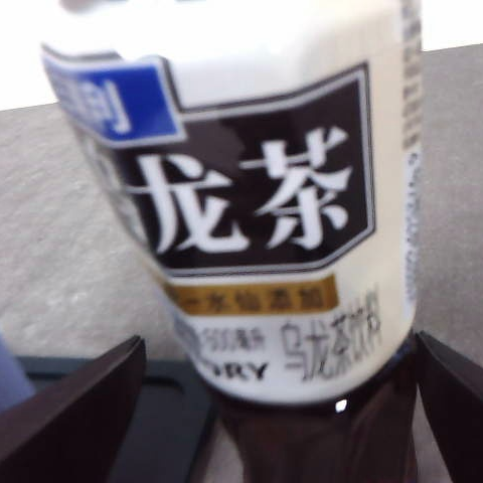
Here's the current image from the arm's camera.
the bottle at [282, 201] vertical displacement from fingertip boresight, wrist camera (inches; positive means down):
-2.1
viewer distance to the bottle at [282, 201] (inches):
2.5
